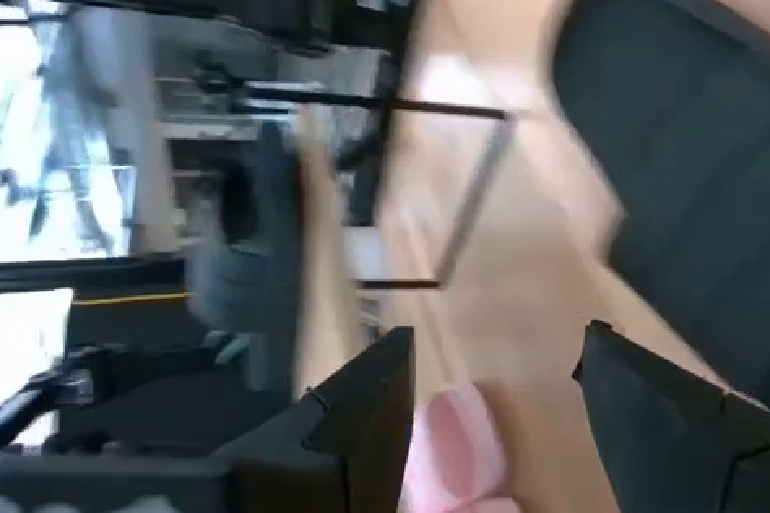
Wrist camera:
To line the gripper up with the inner pink slide at pixel (455, 455), it should move 0.4 cm left and 23.5 cm down.
For the fingertips to be even with the inner pink slide at pixel (455, 455), the arm must advance 23.7 cm.
